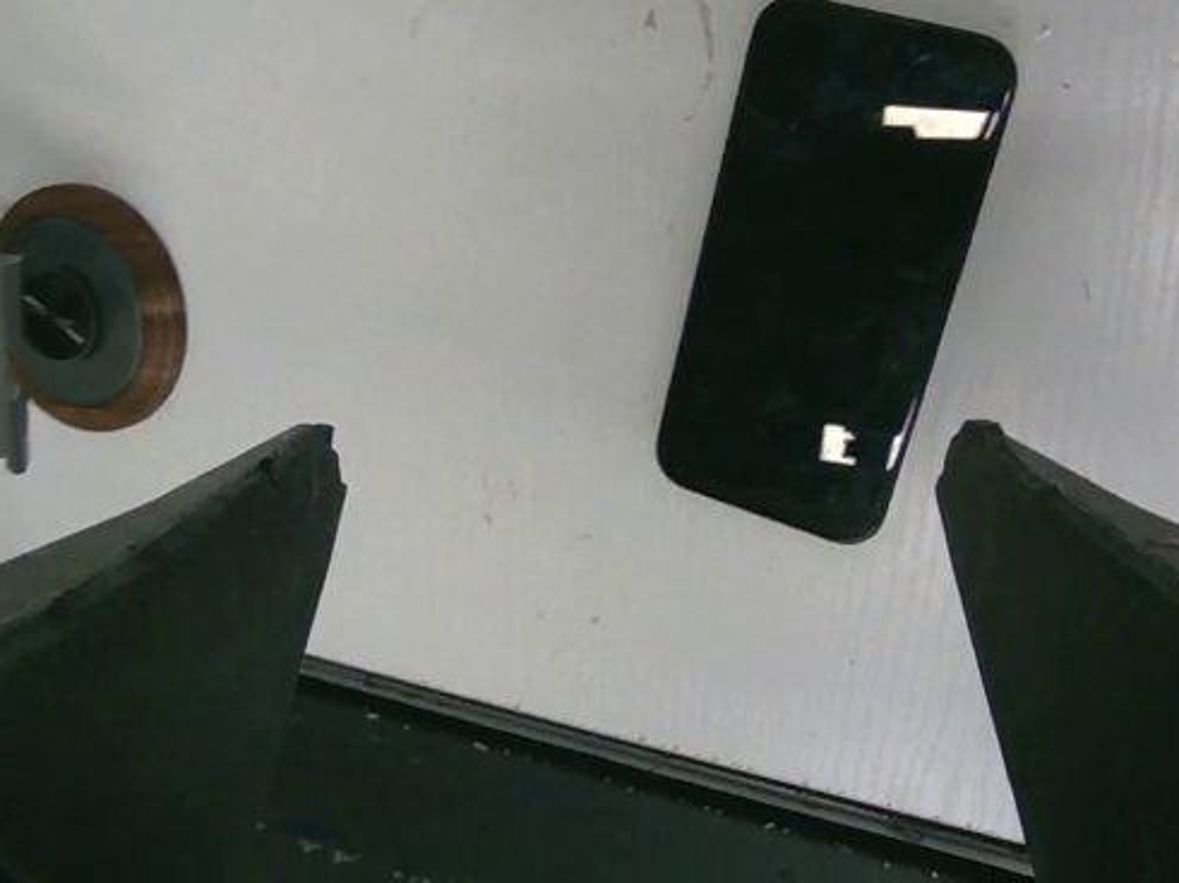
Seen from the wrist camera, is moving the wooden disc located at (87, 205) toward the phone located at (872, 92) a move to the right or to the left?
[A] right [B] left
A
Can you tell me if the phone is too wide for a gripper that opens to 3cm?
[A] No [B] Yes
B
